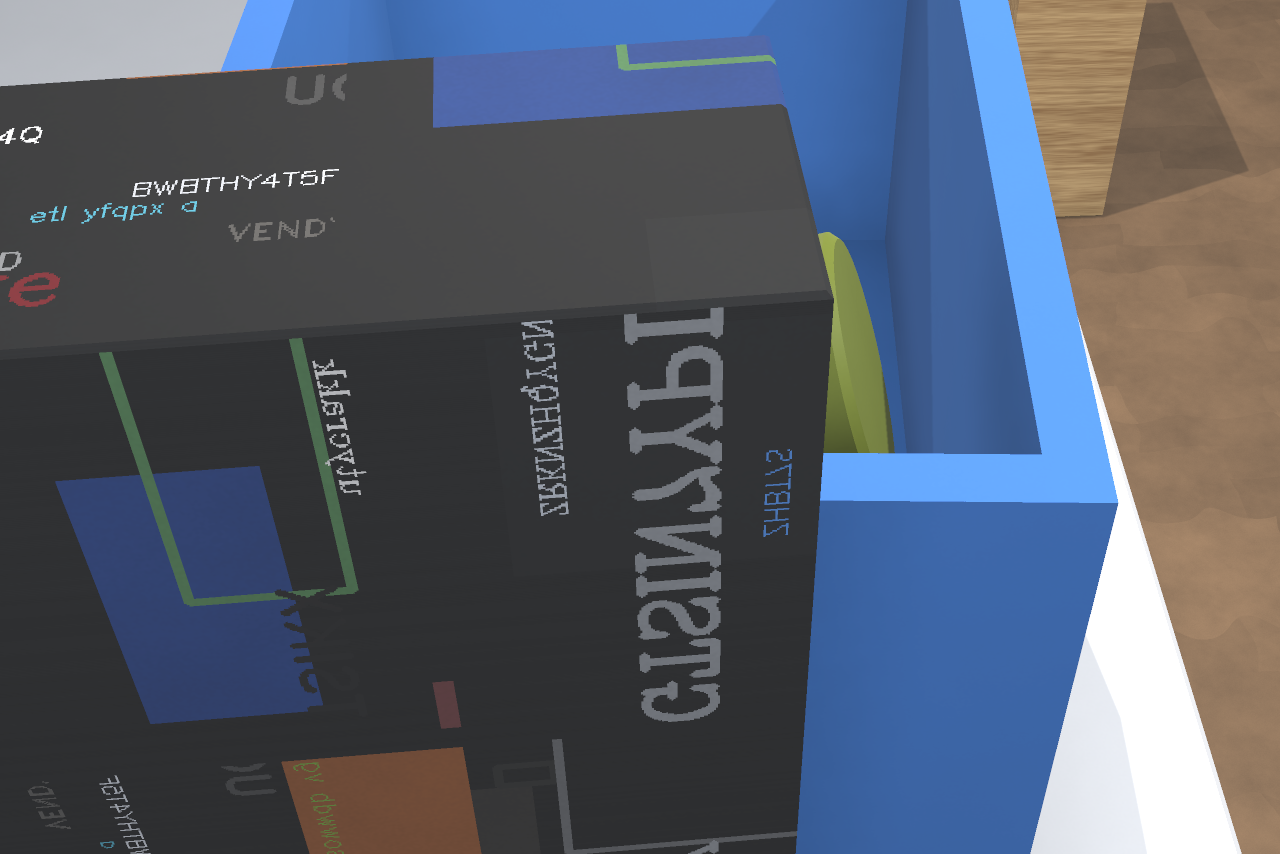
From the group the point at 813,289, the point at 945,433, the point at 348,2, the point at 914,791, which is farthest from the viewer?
the point at 348,2

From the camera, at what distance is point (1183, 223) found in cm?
188.2

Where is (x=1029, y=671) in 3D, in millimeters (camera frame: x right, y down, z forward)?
(81, 51, 352)

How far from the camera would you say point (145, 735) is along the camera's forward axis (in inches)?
9.52

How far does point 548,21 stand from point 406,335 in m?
0.404

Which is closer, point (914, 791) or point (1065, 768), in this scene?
point (914, 791)

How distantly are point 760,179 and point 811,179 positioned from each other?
0.416 m

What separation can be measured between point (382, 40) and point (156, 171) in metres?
0.369

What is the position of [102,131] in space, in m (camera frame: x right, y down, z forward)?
(-0.070, -0.038, 0.221)

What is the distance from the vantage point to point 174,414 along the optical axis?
0.199 m

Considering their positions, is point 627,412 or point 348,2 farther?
point 348,2

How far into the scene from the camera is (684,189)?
0.684ft

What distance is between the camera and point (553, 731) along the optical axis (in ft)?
0.817

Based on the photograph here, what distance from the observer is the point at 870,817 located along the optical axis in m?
0.393

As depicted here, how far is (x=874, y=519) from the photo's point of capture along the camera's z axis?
0.321 metres

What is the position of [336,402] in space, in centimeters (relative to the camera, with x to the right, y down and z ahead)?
(-3.6, -0.3, 19.9)

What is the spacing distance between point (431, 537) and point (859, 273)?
1.399 feet

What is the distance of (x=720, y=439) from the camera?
0.685 ft

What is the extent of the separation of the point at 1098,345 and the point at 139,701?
160.6 cm

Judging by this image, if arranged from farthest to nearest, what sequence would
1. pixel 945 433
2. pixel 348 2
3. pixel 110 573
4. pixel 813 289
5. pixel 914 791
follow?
pixel 348 2 → pixel 945 433 → pixel 914 791 → pixel 110 573 → pixel 813 289

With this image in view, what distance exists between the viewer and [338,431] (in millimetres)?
203

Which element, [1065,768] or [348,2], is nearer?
[1065,768]

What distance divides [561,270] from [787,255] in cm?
2.6
